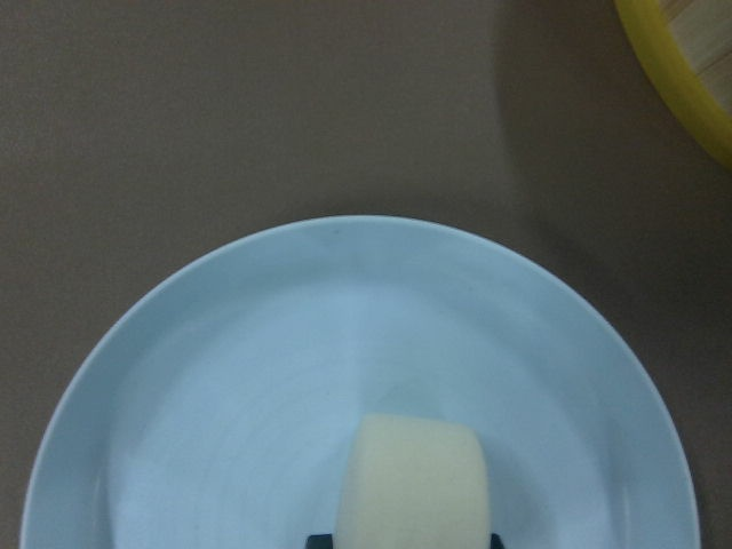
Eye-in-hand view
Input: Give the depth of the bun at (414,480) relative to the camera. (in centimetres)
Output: 13.1 cm
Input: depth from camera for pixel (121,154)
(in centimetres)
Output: 17.4 cm
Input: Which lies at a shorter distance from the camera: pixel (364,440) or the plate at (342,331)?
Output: pixel (364,440)
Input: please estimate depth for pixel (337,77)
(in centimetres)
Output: 17.6 cm
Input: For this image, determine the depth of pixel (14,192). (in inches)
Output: 6.8 in
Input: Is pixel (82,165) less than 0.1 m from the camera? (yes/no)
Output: no
